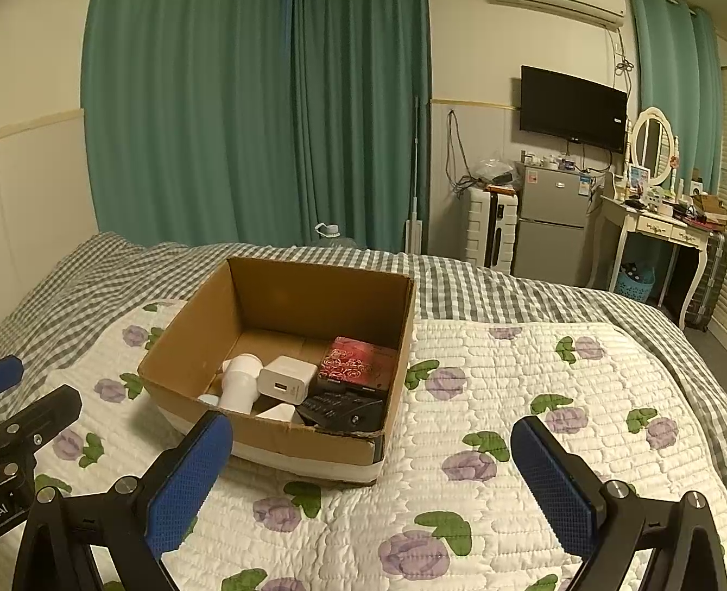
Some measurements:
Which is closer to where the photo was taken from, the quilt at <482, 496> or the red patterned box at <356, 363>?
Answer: The quilt
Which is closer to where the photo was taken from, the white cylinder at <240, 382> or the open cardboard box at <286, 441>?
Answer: The open cardboard box
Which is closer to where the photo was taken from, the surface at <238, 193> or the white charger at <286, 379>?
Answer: The white charger at <286, 379>
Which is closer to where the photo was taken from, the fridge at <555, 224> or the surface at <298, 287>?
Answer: The surface at <298, 287>
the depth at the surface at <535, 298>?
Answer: 0.486 m
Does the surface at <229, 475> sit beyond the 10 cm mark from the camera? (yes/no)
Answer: Yes
